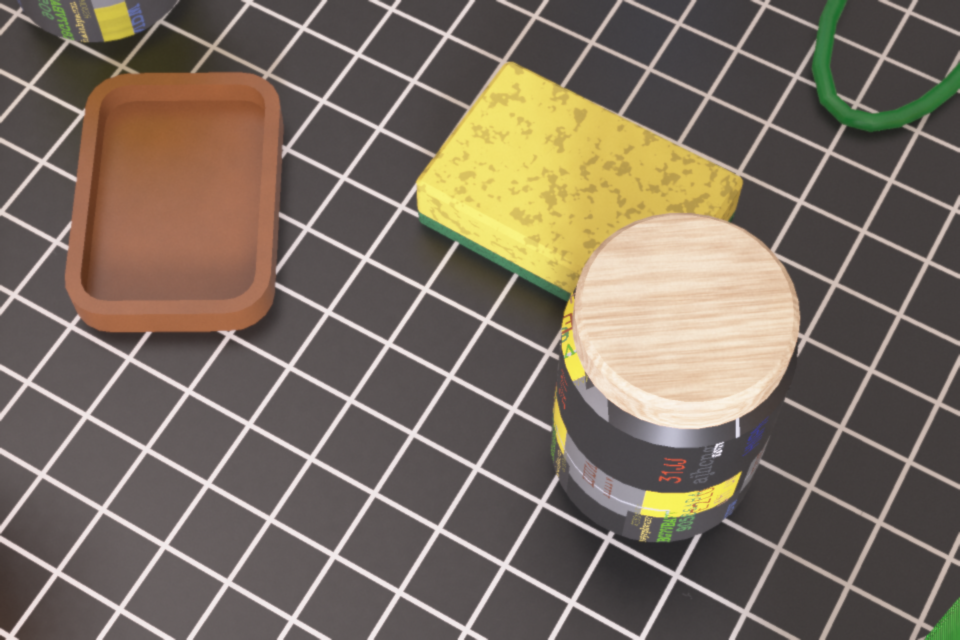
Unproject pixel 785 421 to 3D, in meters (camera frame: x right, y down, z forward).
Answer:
(0.101, 0.034, 0.545)

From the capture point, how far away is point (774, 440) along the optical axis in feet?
1.78

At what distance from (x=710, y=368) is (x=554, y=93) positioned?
0.17 meters

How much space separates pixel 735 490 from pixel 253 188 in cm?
20.4

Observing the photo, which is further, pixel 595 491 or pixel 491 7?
pixel 491 7

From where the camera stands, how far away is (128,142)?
0.59 m

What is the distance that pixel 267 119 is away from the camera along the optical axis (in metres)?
0.58

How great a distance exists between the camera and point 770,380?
44.0cm

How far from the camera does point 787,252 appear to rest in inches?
22.61

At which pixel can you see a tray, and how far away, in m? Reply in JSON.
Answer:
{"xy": [176, 203], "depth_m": 0.579}

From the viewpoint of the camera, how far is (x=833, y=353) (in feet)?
1.82

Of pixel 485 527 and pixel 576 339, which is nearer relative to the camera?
pixel 576 339

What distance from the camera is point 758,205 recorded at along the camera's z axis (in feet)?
1.91

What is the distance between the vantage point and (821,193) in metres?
0.58

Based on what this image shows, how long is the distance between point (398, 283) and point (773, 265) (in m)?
0.16

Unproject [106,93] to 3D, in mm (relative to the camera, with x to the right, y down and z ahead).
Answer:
(-134, -81, 589)

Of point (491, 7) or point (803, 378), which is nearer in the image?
point (803, 378)

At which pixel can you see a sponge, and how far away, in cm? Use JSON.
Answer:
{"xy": [557, 179], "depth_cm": 55.8}

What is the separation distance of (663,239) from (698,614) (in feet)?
0.42
